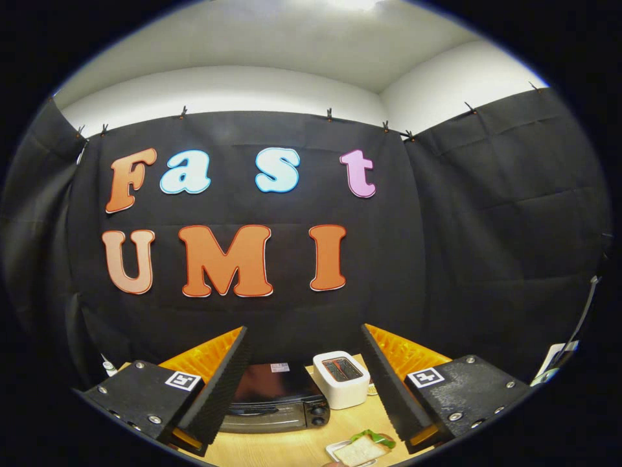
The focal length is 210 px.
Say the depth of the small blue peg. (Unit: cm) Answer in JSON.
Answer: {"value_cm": null}
Which is the closer of the two, pixel (243,290) or pixel (380,245)? Answer in JSON.
Answer: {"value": "pixel (243,290)"}
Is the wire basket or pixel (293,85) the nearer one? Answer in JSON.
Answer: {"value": null}
Is pixel (243,248) nearer to the camera than pixel (367,240), or the other way round? Answer in JSON.
Answer: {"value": "pixel (243,248)"}
Where in the image do you see the white pop-up toaster, and how far from the camera (in cm)? Answer in JSON.
Answer: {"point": [341, 379], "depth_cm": 39.9}
